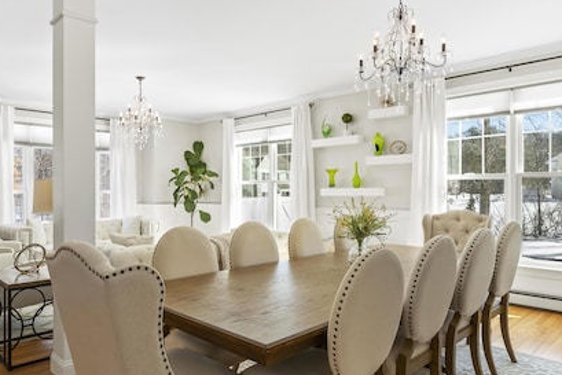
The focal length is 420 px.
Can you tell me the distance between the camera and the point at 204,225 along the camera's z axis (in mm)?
7948

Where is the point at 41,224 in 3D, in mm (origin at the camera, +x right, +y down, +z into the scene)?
(-3222, 498, 5375)

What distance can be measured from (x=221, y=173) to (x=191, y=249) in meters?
5.39

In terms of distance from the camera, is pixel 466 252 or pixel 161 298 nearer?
pixel 161 298

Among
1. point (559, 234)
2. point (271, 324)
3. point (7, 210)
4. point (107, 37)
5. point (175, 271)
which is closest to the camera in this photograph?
point (271, 324)

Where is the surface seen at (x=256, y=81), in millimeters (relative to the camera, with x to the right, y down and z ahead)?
(-344, -1377, 5589)

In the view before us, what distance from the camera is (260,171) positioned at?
24.4 feet

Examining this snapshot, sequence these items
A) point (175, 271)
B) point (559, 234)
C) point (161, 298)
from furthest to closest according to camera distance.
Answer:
point (559, 234), point (175, 271), point (161, 298)

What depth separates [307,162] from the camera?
250 inches

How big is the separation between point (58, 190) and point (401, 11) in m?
2.59

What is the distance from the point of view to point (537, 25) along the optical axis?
3974mm

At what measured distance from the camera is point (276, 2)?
3.29 metres

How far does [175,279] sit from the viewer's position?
2.27m

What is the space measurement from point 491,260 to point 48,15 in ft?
12.0

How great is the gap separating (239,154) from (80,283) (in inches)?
257

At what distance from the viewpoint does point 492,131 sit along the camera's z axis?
4987 millimetres

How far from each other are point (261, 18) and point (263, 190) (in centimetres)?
406

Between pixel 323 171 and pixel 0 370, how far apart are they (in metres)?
4.71

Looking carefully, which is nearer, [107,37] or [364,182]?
[107,37]

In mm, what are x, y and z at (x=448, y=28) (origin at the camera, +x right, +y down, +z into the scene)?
(1444, -1392, 3964)

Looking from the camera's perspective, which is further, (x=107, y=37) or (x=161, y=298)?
(x=107, y=37)

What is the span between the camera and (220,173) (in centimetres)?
785

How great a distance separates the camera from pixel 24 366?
2.72 meters
